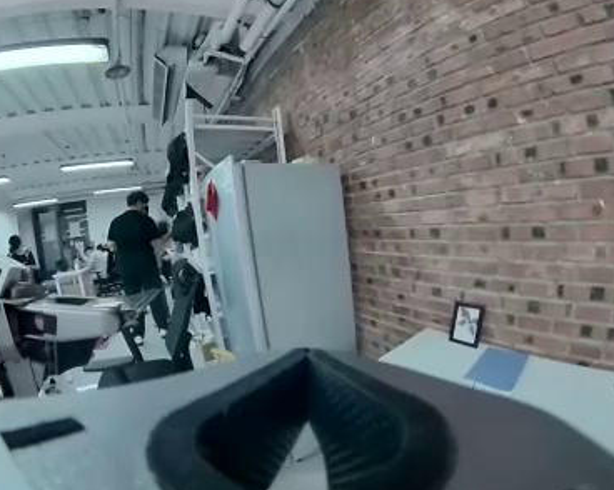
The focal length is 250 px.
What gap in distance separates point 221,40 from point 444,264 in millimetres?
1888

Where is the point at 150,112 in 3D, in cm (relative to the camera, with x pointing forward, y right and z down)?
(267.6, -199.2, -165.3)

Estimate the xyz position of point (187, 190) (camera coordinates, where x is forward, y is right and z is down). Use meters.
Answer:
(1.862, -0.942, -0.419)

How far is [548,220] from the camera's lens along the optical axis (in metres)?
0.564

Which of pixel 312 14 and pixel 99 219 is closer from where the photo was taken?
pixel 312 14

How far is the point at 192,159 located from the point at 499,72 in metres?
1.425

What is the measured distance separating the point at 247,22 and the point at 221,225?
1.516m

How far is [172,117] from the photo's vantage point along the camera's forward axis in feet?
8.584

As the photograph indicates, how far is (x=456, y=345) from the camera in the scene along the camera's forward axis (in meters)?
0.818

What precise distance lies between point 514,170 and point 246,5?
1.546 metres

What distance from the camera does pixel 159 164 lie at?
395.3 centimetres

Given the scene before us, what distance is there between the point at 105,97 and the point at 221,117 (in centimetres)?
215.4

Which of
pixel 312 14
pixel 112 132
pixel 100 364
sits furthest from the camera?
pixel 112 132

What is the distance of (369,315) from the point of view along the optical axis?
1.286m

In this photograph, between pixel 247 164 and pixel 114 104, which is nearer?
pixel 247 164

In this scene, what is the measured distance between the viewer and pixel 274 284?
1.018 metres

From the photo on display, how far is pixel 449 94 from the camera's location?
28.56 inches

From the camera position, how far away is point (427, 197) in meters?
0.899

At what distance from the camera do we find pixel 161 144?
363.0 centimetres

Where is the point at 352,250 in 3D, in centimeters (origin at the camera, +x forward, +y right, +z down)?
(131.1, 24.0, 3.2)

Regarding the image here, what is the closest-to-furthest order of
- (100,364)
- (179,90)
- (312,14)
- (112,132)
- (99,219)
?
(100,364) < (312,14) < (179,90) < (112,132) < (99,219)

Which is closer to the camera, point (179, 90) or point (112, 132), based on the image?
point (179, 90)

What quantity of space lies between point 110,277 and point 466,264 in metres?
5.828
